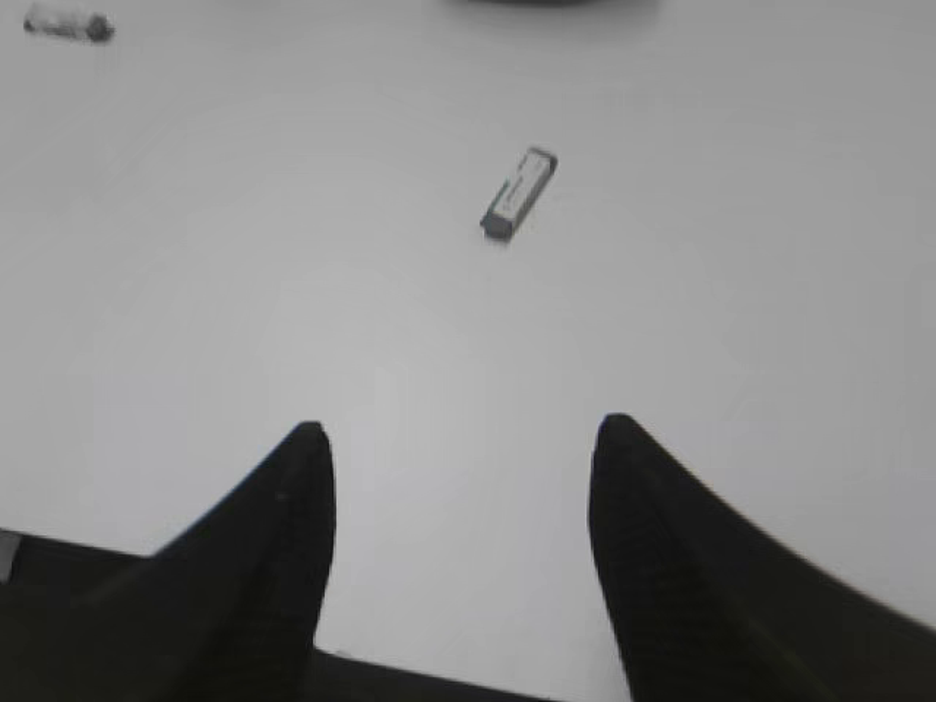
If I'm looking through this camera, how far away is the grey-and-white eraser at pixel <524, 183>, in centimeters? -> Approx. 39.5 centimeters
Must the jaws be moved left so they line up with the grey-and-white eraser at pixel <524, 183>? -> No
